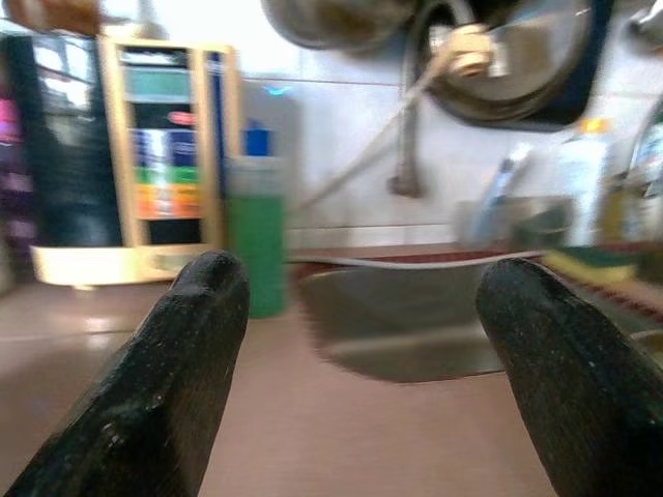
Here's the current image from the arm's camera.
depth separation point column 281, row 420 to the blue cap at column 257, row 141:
122 millimeters
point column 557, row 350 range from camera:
72 millimeters
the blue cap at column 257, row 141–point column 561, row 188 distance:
591 millimeters
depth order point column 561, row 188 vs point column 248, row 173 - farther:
Point column 561, row 188
